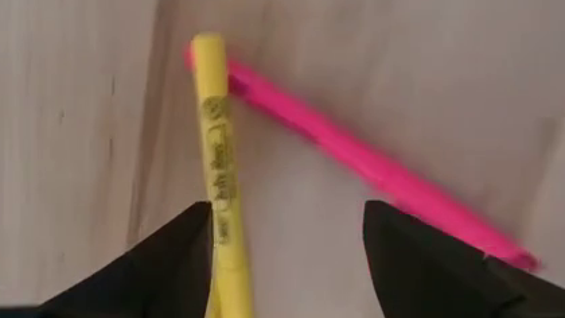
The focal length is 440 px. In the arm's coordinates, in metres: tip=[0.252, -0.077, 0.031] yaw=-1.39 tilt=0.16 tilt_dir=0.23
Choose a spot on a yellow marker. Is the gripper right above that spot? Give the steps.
Yellow marker: at (232, 317)
Where the gripper would land: (282, 179)
Gap right in the picture ≈ -0.019 m
Gap up in the picture ≈ -0.048 m
Picture right, in the arm's axes = (cos(yaw), sin(yaw)) = (cos(-1.39), sin(-1.39)) = (0.180, -0.984)
Picture up, in the arm's axes = (-sin(yaw), cos(yaw)) = (0.984, 0.180)
Move = gap right × picture right + gap up × picture up = -0.019 × (0.180, -0.984) + (-0.048) × (0.984, 0.180) = (-0.051, 0.010) m
Goal = tip + move = (0.252, -0.077) + (-0.051, 0.010) = (0.201, -0.067) m
Length of the move = √((-0.051)² + 0.010²) = 0.052 m
Lined up (within 0.02 m)? 0.052 ≥ 0.02, so no
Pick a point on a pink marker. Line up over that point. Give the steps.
Pink marker: at (417, 197)
Where the gripper would land: (282, 179)
Gap right in the picture ≈ 0.044 m
Gap up in the picture ≈ -0.004 m
Picture right, in the arm's axes = (cos(yaw), sin(yaw)) = (cos(-1.39), sin(-1.39)) = (0.180, -0.984)
Picture up, in the arm's axes = (-sin(yaw), cos(yaw)) = (0.984, 0.180)
Move = gap right × picture right + gap up × picture up = 0.044 × (0.180, -0.984) + (-0.004) × (0.984, 0.180) = (0.004, -0.044) m
Goal = tip + move = (0.252, -0.077) + (0.004, -0.044) = (0.256, -0.121) m
Length of the move = √(0.004² + (-0.044)²) = 0.044 m
Already lined up (within 0.02 m)? 0.044 ≥ 0.02, so no
